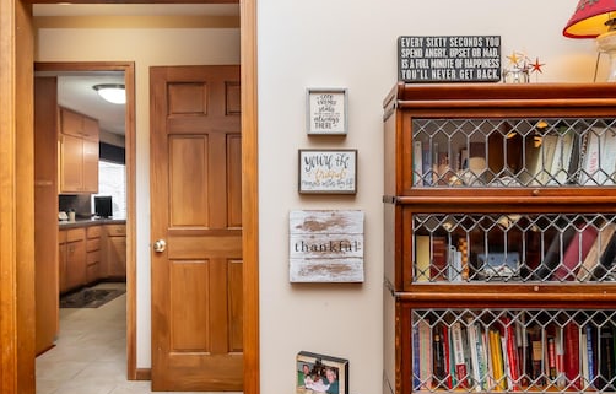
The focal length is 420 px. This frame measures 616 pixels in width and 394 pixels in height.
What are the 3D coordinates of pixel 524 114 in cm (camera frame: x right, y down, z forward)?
(74, -28, 143)

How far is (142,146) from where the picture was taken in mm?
2884

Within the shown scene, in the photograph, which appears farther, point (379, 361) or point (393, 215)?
point (379, 361)

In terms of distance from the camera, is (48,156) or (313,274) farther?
(48,156)

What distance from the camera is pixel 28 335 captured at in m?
1.85

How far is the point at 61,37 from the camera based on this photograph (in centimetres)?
288

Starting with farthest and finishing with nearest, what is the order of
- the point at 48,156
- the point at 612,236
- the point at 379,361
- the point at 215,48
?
1. the point at 48,156
2. the point at 215,48
3. the point at 379,361
4. the point at 612,236

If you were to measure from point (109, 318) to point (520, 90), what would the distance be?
14.5 ft

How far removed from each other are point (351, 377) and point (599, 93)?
1.40m

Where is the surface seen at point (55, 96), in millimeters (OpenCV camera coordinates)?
(-2036, -810, 3419)

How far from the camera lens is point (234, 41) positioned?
112 inches

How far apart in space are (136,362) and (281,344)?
168 cm

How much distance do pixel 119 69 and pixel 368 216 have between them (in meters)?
2.13

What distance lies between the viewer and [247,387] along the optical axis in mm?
1723

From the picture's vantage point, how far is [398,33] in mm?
1746

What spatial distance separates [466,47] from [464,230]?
0.77 meters

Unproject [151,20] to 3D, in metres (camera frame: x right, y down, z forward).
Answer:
(-1.05, -1.19, 2.85)

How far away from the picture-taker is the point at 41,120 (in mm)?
3411

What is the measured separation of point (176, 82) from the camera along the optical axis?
108 inches

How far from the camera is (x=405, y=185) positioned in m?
1.43

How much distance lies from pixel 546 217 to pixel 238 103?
195cm

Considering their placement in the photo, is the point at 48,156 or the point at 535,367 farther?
the point at 48,156

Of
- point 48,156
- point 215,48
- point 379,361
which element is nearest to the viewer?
point 379,361
